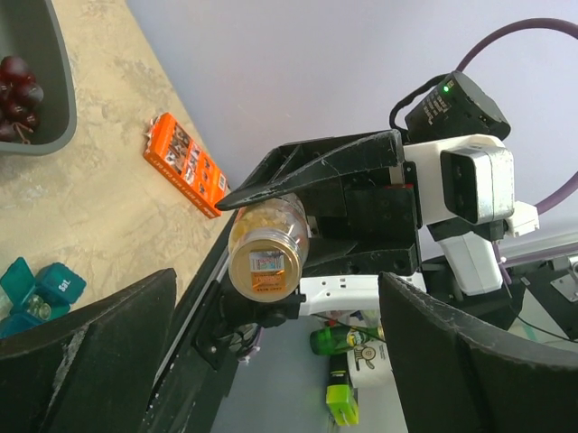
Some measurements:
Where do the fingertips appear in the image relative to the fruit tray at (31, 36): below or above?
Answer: below
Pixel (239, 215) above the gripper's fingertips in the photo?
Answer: yes
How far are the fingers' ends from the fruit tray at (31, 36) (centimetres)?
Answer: about 41.4cm
